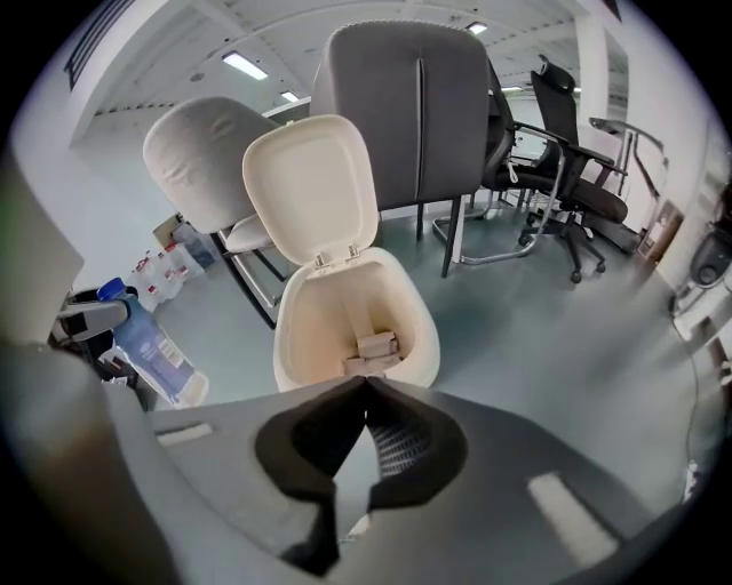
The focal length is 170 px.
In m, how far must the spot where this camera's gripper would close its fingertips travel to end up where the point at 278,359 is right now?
0.15

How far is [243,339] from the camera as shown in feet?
2.48

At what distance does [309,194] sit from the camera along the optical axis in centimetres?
25.1

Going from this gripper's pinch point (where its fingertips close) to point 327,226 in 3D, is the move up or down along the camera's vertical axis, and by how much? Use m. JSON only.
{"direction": "up", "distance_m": 0.167}

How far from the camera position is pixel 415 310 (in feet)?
0.71

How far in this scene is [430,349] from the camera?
180mm

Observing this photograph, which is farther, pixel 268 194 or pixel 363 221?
pixel 363 221

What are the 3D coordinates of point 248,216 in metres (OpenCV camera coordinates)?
(-0.273, -0.170, 0.337)

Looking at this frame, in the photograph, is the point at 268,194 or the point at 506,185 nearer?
the point at 268,194

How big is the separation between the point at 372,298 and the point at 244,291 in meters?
0.57

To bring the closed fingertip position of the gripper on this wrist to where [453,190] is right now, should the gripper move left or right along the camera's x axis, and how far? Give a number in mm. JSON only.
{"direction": "right", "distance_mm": 248}

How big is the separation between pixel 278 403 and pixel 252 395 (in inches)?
29.33

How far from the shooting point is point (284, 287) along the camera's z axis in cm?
97.3

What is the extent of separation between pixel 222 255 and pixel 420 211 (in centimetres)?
94.3

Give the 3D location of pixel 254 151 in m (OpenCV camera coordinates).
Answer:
(-0.153, -0.190, 0.173)

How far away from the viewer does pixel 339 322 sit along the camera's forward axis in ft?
1.52

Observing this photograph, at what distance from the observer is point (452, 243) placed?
2.112 feet

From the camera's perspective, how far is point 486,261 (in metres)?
0.80

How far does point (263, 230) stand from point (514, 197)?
272.2 cm

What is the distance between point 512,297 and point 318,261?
0.81 m

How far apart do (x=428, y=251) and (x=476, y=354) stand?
616 mm

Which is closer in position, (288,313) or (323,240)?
(288,313)

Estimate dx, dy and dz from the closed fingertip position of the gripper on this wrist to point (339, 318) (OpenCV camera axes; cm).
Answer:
(-6.6, 2.3, 34.5)

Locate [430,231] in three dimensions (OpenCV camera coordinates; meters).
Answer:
(0.434, -0.396, 1.097)

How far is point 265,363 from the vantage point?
0.65 metres

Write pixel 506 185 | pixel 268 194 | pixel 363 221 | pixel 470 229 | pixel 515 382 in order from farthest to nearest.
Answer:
pixel 470 229 > pixel 506 185 > pixel 515 382 > pixel 363 221 > pixel 268 194

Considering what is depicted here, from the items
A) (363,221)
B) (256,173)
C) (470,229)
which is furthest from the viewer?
(470,229)
